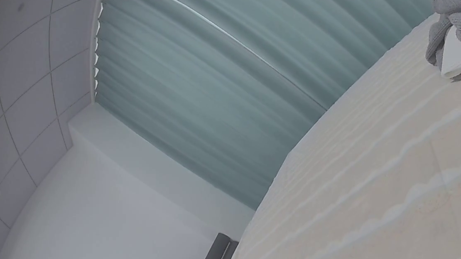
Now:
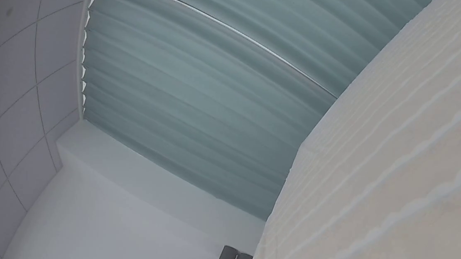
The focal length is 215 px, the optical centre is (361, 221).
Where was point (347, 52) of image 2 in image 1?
[337, 67]
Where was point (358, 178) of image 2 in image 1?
[279, 231]
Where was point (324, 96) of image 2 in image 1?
[316, 107]
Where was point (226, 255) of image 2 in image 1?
[219, 242]
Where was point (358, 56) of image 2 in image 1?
[348, 71]
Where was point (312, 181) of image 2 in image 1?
[271, 209]
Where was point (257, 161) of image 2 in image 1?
[252, 159]
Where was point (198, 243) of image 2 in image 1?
[195, 227]
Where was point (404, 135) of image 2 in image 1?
[301, 211]
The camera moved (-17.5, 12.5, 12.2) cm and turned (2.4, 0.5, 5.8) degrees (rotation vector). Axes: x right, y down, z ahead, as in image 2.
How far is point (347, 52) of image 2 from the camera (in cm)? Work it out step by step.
Match in image 1: (337, 67)
Lens distortion: too large to triangulate
Depth by eye ≈ 111.9 cm
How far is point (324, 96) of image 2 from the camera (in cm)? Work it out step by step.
Match in image 1: (316, 107)
Lens distortion: too large to triangulate
Depth by eye ≈ 134.9 cm
